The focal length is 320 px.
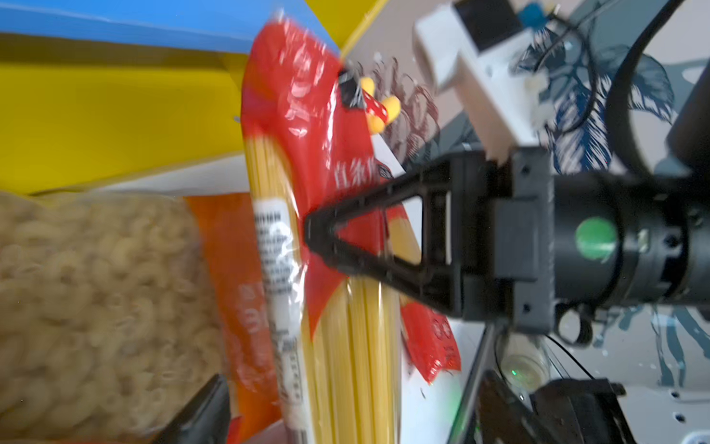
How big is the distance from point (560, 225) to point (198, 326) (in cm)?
20.9

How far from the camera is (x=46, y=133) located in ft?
0.745

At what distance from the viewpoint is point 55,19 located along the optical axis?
0.430ft

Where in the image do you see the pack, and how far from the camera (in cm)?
(342,318), 16.9 cm

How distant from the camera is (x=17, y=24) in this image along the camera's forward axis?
4.87 inches

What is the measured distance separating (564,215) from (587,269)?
2.2 cm

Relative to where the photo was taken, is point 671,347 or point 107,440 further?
point 671,347

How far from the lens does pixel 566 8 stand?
1.523 ft

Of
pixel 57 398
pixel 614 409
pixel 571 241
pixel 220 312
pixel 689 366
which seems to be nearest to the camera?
pixel 571 241

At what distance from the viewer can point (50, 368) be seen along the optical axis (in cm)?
16.0

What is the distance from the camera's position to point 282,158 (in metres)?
0.152

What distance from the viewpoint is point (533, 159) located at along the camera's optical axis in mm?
116

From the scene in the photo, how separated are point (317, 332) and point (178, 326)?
0.099m

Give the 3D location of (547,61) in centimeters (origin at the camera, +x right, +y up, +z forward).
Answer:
(30.1, 23.6, 49.8)

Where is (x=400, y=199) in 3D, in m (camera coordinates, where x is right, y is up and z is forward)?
(0.020, 0.010, 0.145)

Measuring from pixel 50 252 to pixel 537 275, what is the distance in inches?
9.43

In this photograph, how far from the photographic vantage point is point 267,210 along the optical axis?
151mm

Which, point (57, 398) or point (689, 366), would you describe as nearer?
point (57, 398)
